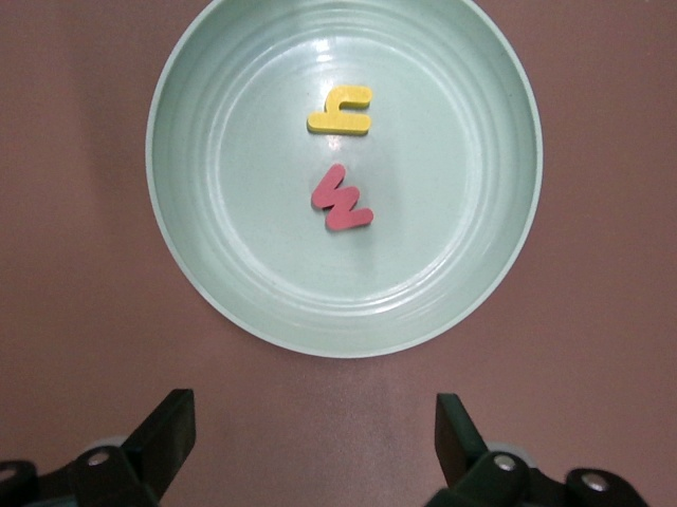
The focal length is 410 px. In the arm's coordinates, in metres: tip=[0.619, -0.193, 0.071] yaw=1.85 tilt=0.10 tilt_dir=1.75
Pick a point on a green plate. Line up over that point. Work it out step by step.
Green plate: at (213, 285)
Spot straight below the gripper: (311, 352)
Offset right in the image: about -0.050 m
Offset up in the image: about 0.044 m
Image right, in the arm's axes = (cos(yaw), sin(yaw)) = (cos(1.85), sin(1.85)) = (-0.276, 0.961)
Image up, in the arm's axes = (-sin(yaw), cos(yaw)) = (-0.961, -0.276)
Move = offset right * image right + offset up * image up = -0.050 * (-0.276, 0.961) + 0.044 * (-0.961, -0.276) = (-0.028, -0.060) m
Target = tip + move = (0.619, -0.193) + (-0.028, -0.060) = (0.591, -0.253) m
Length of the move = sqrt((-0.028)^2 + (-0.060)^2) = 0.066 m
Lined up before moving (within 0.02 m)? 0.066 >= 0.02, so no
